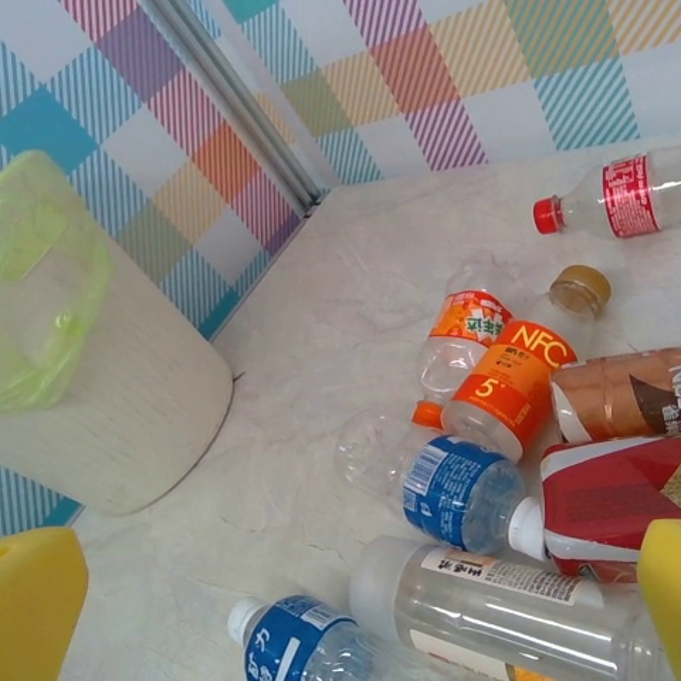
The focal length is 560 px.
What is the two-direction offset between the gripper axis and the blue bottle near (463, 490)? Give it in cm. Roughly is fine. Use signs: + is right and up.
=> [6, -14]
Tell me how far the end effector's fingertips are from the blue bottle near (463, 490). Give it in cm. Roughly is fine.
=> 24
